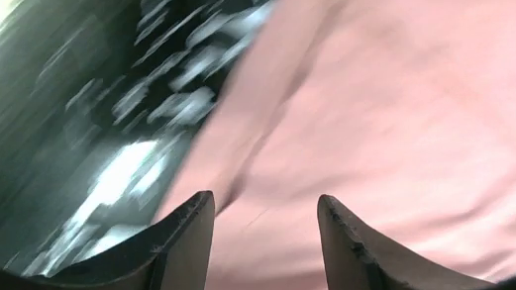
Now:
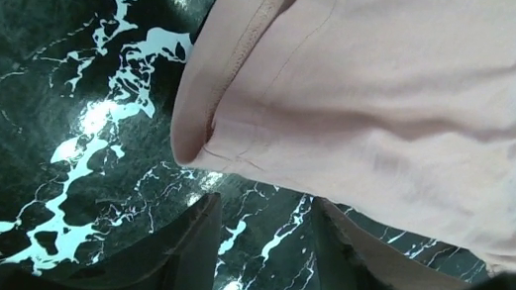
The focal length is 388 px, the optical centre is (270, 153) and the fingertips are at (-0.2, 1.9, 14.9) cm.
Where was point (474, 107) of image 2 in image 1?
[439, 247]
